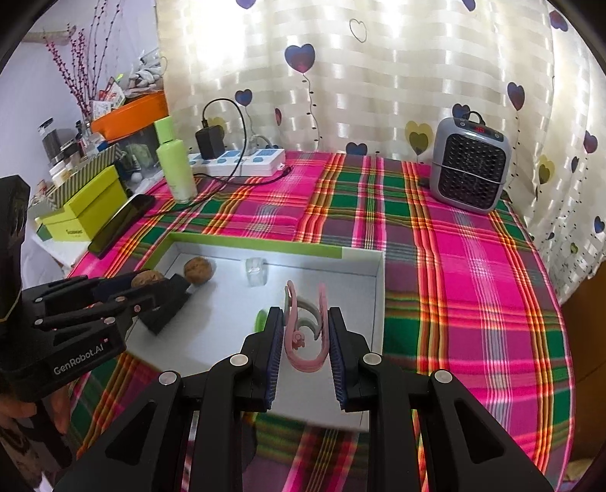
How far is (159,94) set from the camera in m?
0.400

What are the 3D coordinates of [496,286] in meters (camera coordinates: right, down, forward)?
(0.215, 0.042, 0.194)

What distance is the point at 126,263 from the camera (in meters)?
0.270

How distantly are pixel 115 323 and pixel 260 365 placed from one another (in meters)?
0.079

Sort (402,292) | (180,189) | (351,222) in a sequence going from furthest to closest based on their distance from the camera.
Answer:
1. (180,189)
2. (351,222)
3. (402,292)

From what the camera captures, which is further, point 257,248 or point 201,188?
point 201,188

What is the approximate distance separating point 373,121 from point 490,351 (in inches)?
17.30

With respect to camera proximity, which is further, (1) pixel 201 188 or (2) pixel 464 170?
(1) pixel 201 188

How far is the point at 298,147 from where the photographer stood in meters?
0.497

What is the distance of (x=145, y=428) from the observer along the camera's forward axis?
41 mm

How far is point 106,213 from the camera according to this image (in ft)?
1.200

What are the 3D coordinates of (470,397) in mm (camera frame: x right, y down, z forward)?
(52, 46, 47)

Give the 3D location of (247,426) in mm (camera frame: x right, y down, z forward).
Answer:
(-40, 130, 131)

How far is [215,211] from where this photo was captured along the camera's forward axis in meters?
0.331

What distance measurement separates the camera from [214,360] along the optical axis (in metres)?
0.172

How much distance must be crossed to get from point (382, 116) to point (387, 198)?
215 millimetres

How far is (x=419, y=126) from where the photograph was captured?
394 mm

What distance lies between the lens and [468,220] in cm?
28.0

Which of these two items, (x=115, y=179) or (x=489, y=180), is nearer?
(x=489, y=180)

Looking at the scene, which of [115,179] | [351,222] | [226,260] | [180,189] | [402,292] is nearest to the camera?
[402,292]

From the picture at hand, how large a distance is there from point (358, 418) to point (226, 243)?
20.1 cm

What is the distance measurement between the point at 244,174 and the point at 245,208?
0.382 ft

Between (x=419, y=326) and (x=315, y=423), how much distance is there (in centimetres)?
11.7
